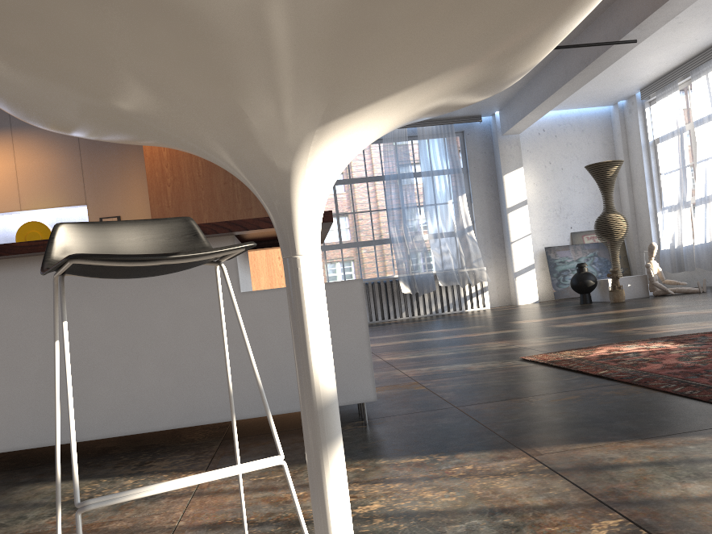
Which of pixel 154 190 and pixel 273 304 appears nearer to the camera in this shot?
pixel 273 304

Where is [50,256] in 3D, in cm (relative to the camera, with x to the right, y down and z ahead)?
(-66, -2, 159)

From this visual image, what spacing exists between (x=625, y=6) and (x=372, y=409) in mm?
7479

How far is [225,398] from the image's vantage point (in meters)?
3.11

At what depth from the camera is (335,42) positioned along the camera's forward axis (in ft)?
2.44

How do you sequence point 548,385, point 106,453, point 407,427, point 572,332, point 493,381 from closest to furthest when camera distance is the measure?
point 407,427
point 106,453
point 548,385
point 493,381
point 572,332

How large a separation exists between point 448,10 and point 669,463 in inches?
67.4

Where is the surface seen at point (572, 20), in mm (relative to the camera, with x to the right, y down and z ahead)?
(268, -305, 887)

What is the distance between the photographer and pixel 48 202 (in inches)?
224

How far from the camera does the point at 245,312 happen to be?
3141mm

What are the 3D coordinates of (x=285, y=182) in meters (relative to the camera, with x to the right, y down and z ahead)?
(-0.09, -0.11, 0.91)

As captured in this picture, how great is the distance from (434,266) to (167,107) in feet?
46.1

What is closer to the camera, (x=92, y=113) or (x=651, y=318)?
(x=92, y=113)

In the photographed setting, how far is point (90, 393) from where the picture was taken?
3068 millimetres

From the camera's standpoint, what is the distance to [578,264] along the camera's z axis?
466 inches

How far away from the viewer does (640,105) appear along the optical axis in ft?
47.1

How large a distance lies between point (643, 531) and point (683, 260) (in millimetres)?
12670

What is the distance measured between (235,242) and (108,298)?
1.91 ft

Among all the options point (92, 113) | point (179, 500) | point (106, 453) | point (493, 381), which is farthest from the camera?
point (493, 381)

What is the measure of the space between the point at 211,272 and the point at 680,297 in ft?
29.6

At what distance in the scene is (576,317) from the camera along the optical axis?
8.67 metres

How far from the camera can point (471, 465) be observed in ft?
7.39

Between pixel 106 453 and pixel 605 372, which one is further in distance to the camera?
pixel 605 372
